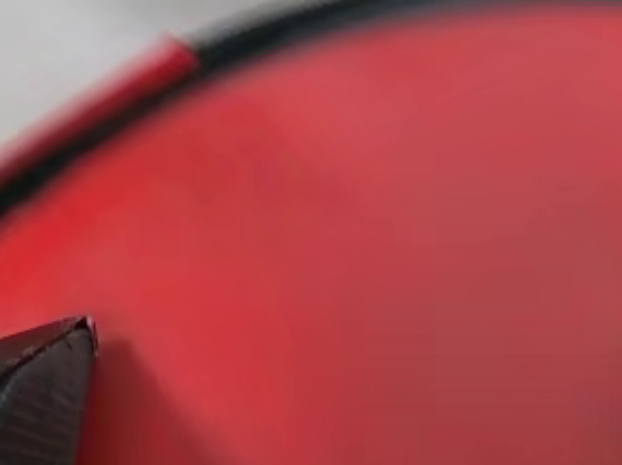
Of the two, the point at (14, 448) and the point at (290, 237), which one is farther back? point at (290, 237)
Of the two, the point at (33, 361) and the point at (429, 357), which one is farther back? point at (429, 357)
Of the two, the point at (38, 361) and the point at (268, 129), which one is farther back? point at (268, 129)
